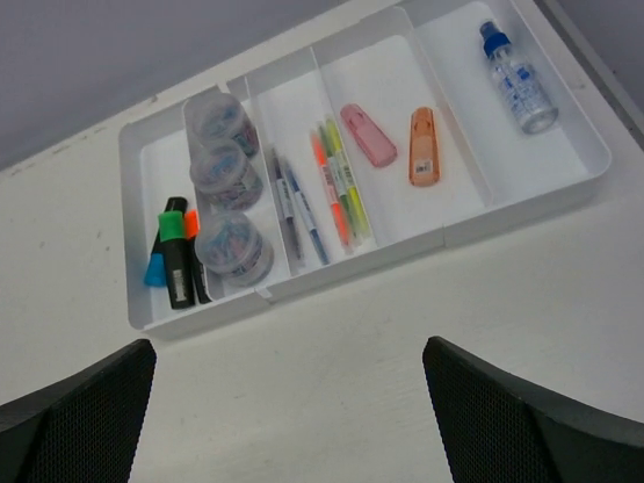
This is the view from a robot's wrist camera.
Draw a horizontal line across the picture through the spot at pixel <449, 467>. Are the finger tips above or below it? above
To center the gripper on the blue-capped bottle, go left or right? right
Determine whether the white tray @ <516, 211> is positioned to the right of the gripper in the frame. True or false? true
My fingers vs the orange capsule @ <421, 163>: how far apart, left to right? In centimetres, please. 12.0 cm to the right
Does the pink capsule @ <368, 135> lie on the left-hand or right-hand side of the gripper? right
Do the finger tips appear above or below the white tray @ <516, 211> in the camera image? below
